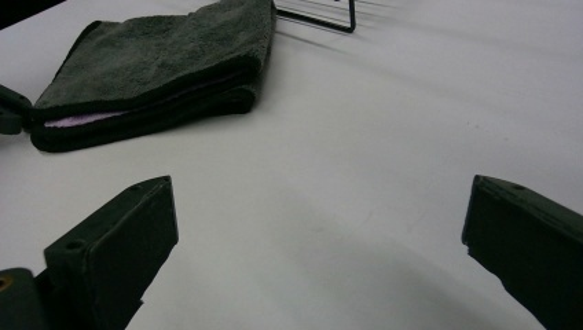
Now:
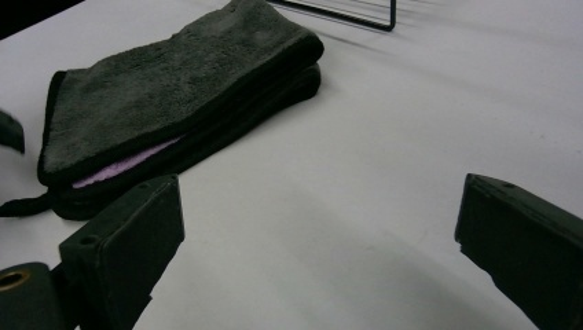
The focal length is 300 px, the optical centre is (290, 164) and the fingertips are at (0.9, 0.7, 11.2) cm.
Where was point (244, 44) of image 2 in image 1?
[220, 42]
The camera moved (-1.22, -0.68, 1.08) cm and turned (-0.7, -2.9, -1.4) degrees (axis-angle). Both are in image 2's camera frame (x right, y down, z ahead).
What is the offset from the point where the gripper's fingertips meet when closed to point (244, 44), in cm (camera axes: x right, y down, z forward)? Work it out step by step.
Match in image 1: (220, 42)
Lens distortion: small
Without the rotation = (220, 42) rotated by (0.7, 2.9, 1.4) degrees = (239, 37)
Parallax in y = 37 - 44 = -7 px, too small to triangulate
Estimated depth ≈ 22.2 cm
Right of the camera = (x - centre x) × depth / focal length = (244 - 290) × 22.2 / 300 = -3.4 cm
Down from the camera = (y - centre y) × depth / focal length = (44 - 164) × 22.2 / 300 = -8.9 cm
Offset = (right, down, depth) - fingertips = (-3.4, -8.9, 22.2) - (0.9, 0.7, 11.2) = (-4.3, -9.6, 11.0) cm
Between the fingers? no
